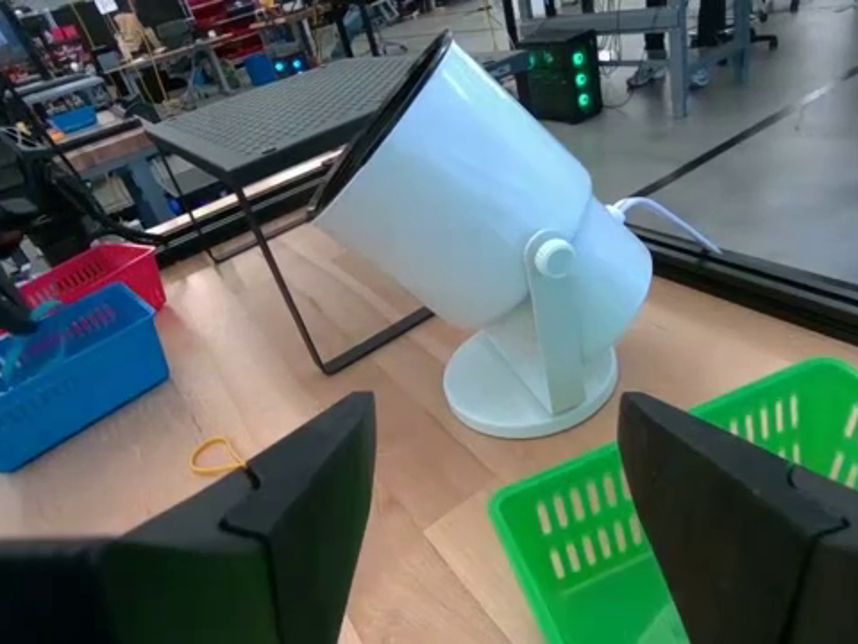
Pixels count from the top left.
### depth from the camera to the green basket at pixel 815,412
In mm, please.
235 mm

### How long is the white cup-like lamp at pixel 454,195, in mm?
197 mm

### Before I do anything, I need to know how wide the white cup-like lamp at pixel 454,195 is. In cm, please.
9.6 cm

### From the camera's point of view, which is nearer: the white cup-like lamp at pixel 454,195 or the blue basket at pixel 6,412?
the white cup-like lamp

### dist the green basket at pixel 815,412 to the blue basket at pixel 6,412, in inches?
18.3 in

